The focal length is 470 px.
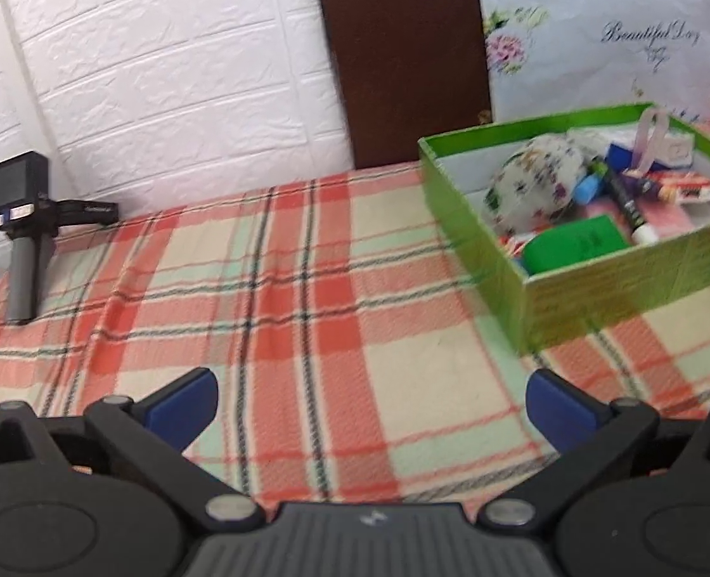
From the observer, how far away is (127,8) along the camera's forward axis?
0.411 metres

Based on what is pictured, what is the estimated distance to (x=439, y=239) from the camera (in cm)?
40.2

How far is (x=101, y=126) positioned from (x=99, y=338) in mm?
282

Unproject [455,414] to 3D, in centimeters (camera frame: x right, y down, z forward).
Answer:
(5.9, 7.6, 27.2)

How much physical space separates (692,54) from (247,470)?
0.691 m

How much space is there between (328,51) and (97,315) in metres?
0.362

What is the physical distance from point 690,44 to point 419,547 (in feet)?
2.245

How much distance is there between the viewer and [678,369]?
0.255m

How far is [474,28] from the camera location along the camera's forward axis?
1.462ft

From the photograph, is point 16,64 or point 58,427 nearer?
point 58,427

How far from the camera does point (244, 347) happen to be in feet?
1.138

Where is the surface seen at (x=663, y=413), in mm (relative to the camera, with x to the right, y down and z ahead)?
(185, 78, 236)

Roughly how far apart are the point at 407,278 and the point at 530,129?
19.3cm

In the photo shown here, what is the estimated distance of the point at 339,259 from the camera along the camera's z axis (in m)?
0.410

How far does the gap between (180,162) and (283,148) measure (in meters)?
0.130

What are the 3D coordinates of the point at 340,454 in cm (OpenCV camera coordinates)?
(-0.9, 9.8, 26.7)

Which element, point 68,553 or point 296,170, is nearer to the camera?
point 68,553

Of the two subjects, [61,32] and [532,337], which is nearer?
[532,337]

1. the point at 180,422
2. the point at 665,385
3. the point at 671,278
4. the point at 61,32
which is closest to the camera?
the point at 180,422

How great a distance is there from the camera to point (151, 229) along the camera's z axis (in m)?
0.511

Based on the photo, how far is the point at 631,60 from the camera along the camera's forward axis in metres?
0.467

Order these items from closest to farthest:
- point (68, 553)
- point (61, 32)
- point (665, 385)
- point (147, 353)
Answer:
point (68, 553)
point (665, 385)
point (147, 353)
point (61, 32)

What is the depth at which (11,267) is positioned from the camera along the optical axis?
41.2cm
